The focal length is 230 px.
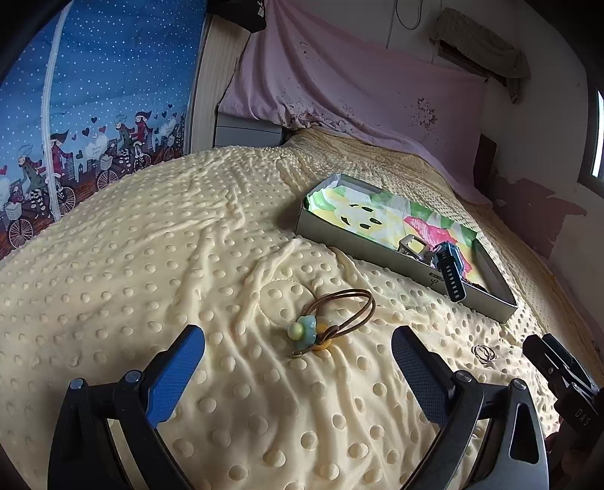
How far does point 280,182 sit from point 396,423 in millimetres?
390

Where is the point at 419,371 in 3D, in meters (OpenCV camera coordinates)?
(0.049, 0.044, 0.077)

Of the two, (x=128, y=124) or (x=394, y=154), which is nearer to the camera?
(x=128, y=124)

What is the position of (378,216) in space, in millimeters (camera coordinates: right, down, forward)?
(144, -85, 398)

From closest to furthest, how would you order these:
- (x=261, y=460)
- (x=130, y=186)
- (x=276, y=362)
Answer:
(x=261, y=460)
(x=276, y=362)
(x=130, y=186)

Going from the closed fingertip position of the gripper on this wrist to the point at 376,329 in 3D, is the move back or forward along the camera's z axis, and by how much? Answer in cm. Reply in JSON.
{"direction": "forward", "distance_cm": 3.7}

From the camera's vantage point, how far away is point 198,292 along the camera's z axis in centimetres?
17.0

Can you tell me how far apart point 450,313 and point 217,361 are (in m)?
0.247

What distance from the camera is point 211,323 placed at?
15.1cm

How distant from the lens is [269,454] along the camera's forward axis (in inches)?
3.40

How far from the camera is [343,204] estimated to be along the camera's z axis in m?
0.396

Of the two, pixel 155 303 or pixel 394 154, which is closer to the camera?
pixel 155 303

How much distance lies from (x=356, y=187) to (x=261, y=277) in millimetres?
348

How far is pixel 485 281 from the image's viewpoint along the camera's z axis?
12.43 inches

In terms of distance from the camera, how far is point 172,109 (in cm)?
71.2

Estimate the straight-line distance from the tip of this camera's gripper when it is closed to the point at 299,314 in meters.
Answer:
0.041

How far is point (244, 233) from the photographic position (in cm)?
25.3

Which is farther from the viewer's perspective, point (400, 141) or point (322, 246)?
point (400, 141)

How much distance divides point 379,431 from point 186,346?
118 millimetres

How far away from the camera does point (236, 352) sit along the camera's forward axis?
0.136m

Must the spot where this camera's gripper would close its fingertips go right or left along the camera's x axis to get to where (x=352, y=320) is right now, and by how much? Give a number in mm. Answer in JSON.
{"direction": "right", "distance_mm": 41}

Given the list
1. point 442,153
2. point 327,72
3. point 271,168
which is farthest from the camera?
point 442,153

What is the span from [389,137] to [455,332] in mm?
1186

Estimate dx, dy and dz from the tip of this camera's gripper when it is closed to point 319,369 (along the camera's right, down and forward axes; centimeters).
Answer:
(1.3, 3.1, 0.1)

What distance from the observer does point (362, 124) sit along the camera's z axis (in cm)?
109.3

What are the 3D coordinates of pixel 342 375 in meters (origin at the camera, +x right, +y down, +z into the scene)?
(0.028, 0.070, 0.131)
